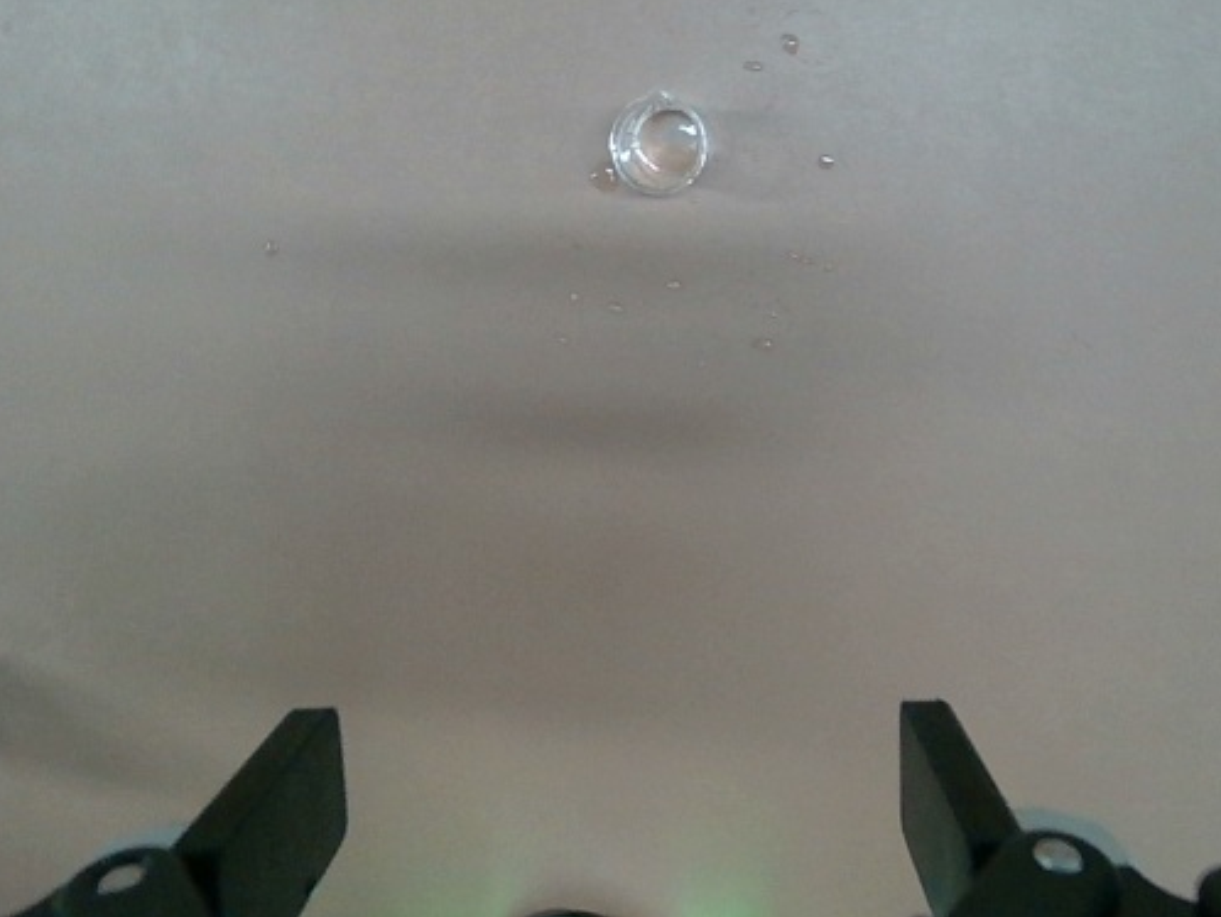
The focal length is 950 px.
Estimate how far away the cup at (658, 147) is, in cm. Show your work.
True span ≈ 5.8 cm
Opposite edges: (613, 125), (703, 170)
Span in the image = √((703 - 613)² + (170 - 125)²) = 101 px
Distance from the camera = focal length · true span / span in the image = 950 · 5.8 / 101 = 54.6 cm
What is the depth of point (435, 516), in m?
0.625
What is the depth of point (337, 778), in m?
0.151
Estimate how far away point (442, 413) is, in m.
0.606
